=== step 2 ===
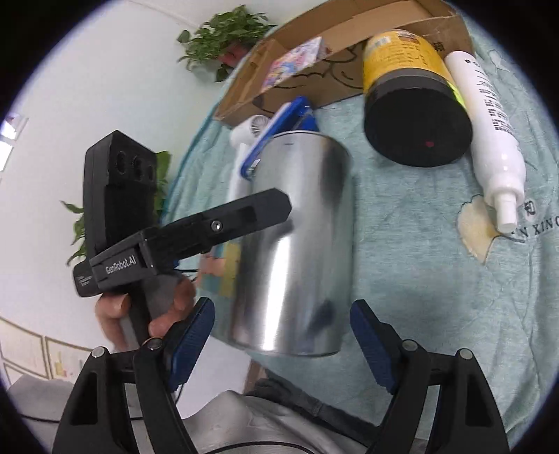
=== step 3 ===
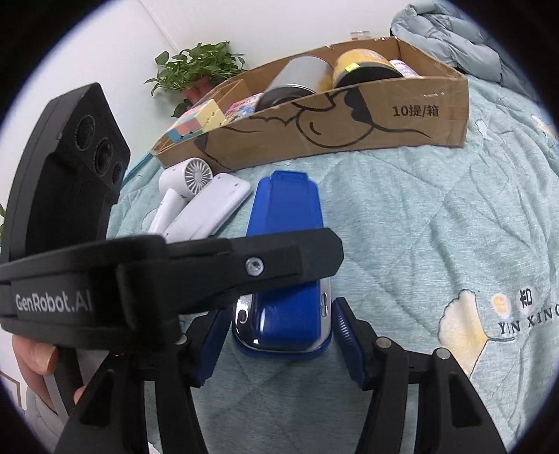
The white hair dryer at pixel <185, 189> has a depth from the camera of 234 millimetres.
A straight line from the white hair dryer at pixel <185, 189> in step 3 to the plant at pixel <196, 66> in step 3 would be 900 millimetres long.
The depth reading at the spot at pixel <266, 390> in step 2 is 307 millimetres.
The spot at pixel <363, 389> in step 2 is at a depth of 124 millimetres.
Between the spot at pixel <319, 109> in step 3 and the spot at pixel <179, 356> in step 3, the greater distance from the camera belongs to the spot at pixel <319, 109> in step 3.
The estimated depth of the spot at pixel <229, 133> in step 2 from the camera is 455 millimetres.
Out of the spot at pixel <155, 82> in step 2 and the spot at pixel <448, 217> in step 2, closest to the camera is the spot at pixel <448, 217> in step 2.
